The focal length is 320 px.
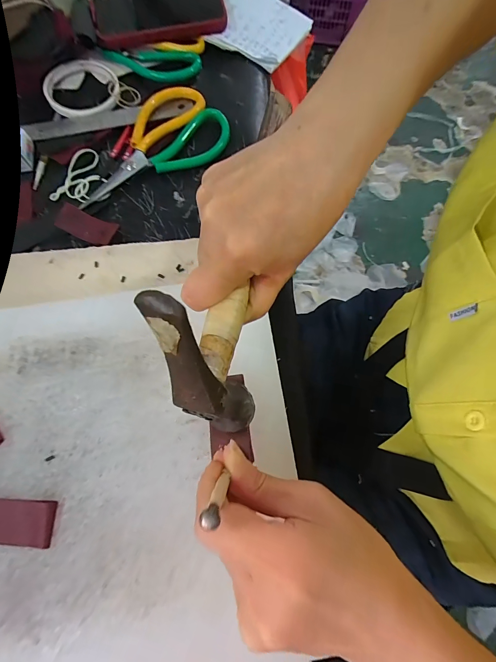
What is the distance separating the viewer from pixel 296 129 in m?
0.17

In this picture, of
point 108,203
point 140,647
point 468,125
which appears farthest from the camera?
point 468,125

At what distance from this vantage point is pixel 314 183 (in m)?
0.17

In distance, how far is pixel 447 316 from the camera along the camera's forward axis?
226 mm

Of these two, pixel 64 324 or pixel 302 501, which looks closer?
pixel 302 501

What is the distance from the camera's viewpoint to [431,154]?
1384 mm

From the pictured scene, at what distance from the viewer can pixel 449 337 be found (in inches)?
8.87

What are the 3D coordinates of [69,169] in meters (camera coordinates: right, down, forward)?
(-0.198, -0.179, 0.359)

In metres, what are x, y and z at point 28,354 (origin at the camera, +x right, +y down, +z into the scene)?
(-0.171, 0.018, 0.252)

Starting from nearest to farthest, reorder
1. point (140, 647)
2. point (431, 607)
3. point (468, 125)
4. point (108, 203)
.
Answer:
point (431, 607)
point (140, 647)
point (108, 203)
point (468, 125)

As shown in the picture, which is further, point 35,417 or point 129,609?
point 35,417

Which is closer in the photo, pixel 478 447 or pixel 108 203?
pixel 478 447

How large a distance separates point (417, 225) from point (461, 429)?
126.5cm

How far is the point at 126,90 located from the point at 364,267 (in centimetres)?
95.7

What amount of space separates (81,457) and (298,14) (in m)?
0.63

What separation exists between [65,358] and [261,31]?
19.57 inches

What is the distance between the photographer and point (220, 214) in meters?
0.16

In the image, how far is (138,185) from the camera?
36.3 cm

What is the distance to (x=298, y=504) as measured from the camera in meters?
0.16

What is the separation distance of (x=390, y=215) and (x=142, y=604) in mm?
1360

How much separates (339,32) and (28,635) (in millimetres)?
2221

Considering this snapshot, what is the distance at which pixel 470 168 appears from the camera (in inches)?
8.90

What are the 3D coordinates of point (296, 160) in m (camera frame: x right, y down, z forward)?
(0.025, -0.087, 0.166)
